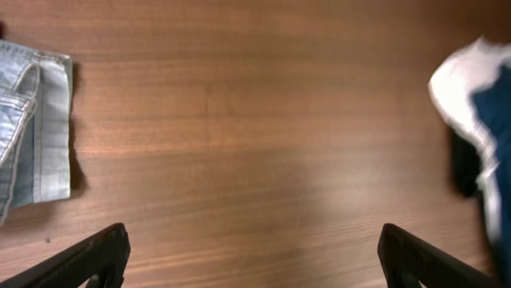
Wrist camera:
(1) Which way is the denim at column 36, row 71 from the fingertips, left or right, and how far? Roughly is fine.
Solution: left 10 inches
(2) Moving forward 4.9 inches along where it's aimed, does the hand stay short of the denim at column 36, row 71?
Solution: yes
